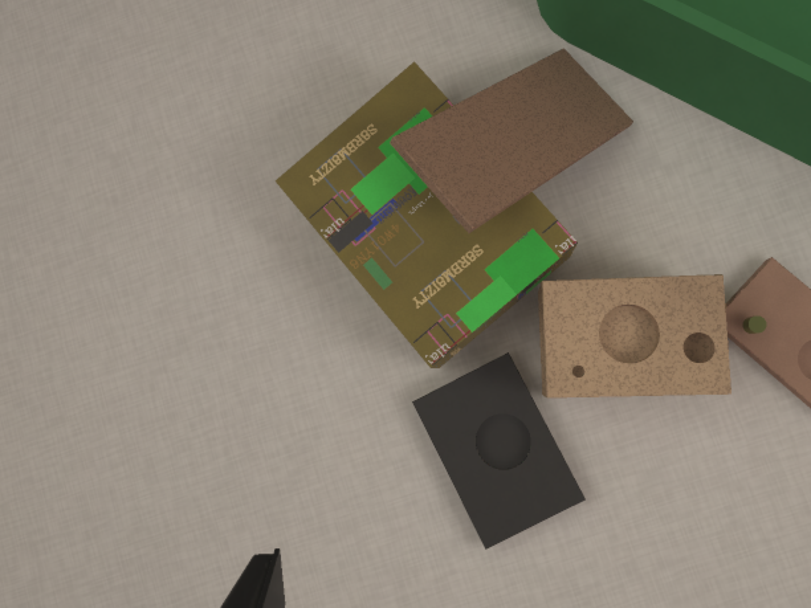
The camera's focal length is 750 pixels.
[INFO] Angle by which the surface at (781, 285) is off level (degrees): 0
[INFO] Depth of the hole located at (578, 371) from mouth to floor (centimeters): 0.5
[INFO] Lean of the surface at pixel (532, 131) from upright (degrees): 57
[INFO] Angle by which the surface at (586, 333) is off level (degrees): 0
